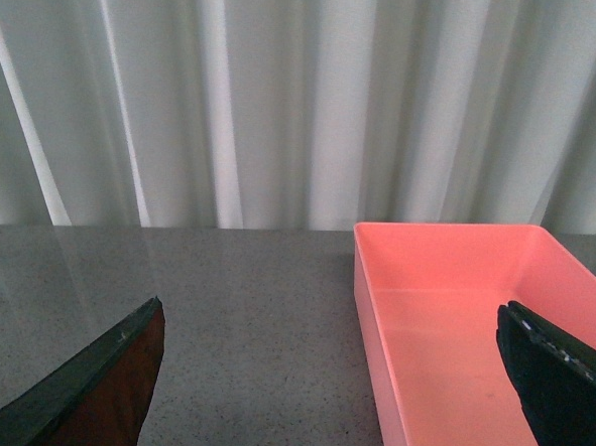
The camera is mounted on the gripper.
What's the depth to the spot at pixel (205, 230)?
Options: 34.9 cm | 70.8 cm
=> 70.8 cm
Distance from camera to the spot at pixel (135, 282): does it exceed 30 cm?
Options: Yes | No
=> Yes
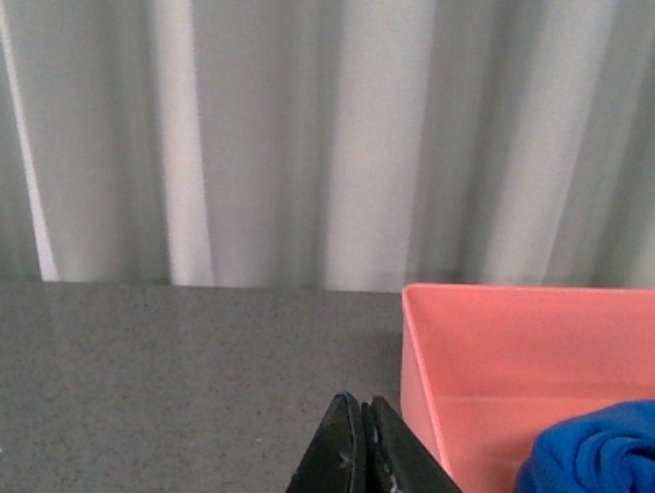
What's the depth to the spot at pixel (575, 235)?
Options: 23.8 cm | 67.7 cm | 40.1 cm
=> 67.7 cm
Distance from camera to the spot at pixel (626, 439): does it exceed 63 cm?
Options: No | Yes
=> No
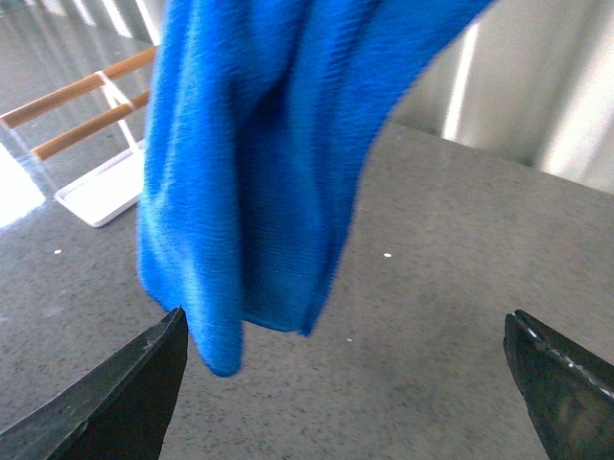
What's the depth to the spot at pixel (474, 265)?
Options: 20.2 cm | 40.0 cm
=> 40.0 cm
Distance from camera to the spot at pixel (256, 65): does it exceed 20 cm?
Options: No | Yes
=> No
